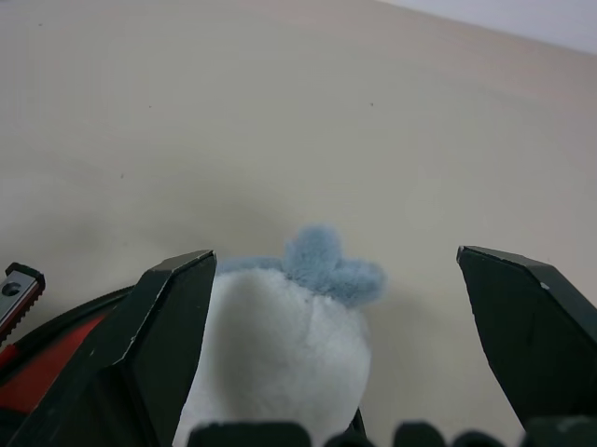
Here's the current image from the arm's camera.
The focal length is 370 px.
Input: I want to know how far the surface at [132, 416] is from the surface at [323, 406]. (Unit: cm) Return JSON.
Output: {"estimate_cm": 5.7}
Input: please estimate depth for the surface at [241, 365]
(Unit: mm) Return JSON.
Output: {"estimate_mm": 104}
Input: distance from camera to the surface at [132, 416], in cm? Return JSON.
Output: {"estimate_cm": 6.1}
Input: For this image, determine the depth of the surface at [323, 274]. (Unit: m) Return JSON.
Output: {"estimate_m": 0.130}
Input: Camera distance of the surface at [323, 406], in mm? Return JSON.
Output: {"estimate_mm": 102}
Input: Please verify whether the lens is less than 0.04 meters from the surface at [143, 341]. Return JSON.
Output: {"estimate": false}
